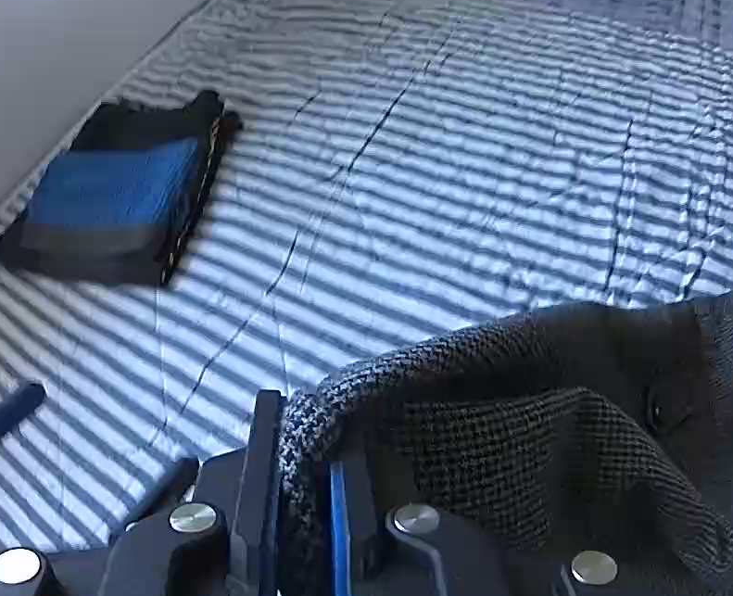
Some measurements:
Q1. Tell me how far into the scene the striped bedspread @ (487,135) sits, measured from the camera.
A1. 55.7 cm

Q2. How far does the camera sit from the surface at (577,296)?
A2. 43.5 cm

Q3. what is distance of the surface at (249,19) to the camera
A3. 79.5 cm

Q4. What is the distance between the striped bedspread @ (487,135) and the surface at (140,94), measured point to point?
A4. 48.3 cm

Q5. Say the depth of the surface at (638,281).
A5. 43.0 cm

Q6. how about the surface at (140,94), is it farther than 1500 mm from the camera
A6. no

